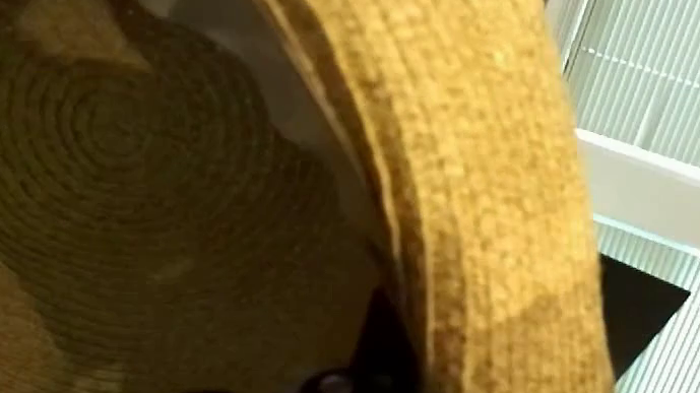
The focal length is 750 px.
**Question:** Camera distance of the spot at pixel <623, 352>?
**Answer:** 53.8 in.

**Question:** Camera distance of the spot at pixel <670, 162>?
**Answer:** 59.7 in.

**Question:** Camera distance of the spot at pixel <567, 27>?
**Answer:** 60.1 in.

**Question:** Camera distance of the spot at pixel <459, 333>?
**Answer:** 4.2 in.

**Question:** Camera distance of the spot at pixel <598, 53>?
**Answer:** 60.2 in.

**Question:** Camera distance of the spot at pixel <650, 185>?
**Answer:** 60.2 in.

